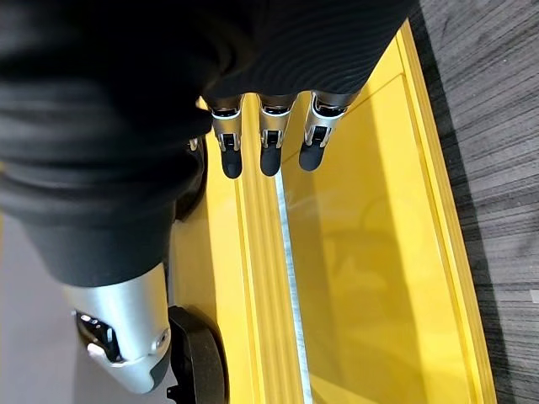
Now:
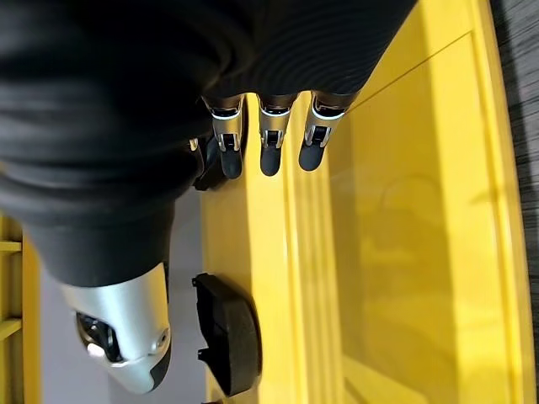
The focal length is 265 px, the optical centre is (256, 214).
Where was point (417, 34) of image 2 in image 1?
hidden
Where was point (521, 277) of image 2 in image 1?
[469, 289]
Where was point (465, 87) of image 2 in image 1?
[401, 121]
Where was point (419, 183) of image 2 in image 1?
[373, 207]
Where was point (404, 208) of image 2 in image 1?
[362, 230]
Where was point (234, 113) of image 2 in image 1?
on the gripper
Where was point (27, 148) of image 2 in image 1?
on the gripper
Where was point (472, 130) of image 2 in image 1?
[410, 157]
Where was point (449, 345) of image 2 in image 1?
[415, 361]
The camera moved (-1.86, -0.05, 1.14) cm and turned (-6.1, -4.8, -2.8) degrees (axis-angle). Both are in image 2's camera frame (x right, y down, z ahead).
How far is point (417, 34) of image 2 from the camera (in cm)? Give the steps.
Match in image 1: hidden, so can't triangulate
Estimated depth ≈ 38.6 cm
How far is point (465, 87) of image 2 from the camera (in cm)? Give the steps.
Match in image 1: (401, 121)
Lens distortion: small
Without the rotation = (401, 121) rotated by (6.1, 4.8, 2.8) degrees = (444, 90)
Shift in x = 444 − 465 = -21 px
Pixels from centre = 444 − 256 = 188 px
Depth = (focal length × move right − pixels from centre × move ahead) ÷ shift = (265 × (-1.86) − 188 × 1.14) ÷ (-21) = (-492.9 − 214.32) ÷ (-21) = -707.22 ÷ (-21) = 33.7 cm
